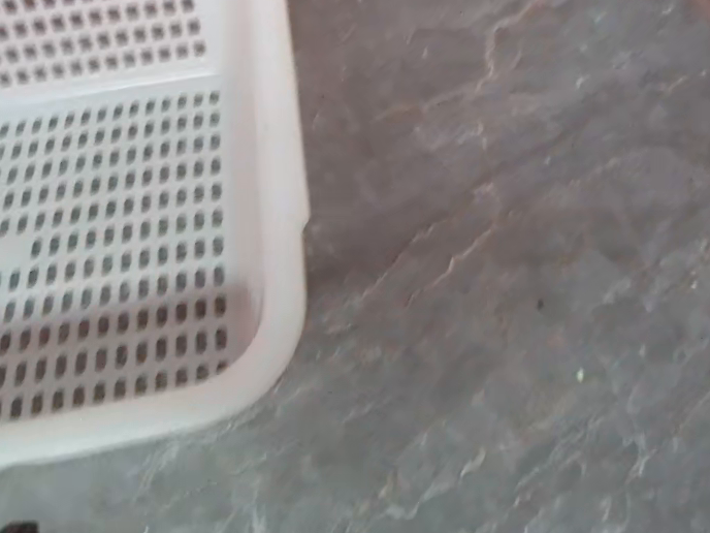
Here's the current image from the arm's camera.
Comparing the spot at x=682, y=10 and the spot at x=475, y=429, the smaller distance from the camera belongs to the spot at x=475, y=429.
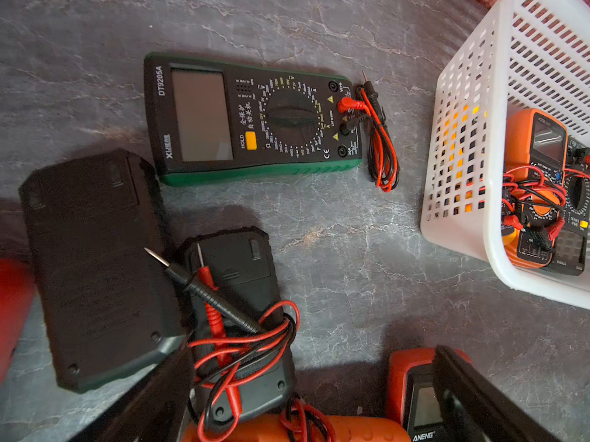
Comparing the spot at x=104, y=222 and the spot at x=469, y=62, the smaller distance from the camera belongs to the spot at x=104, y=222.
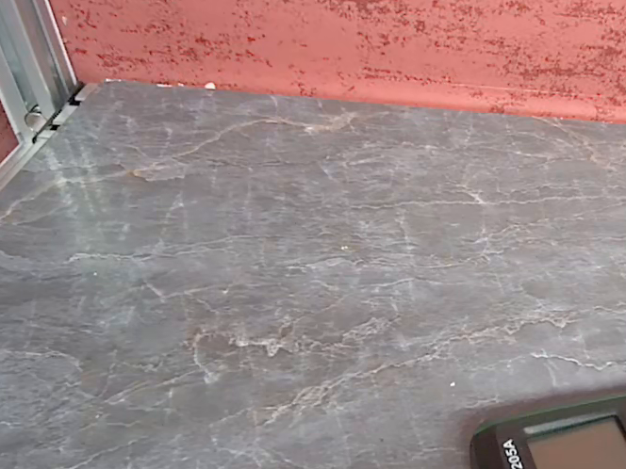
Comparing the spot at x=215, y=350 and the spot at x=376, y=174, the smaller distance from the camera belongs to the spot at x=215, y=350.
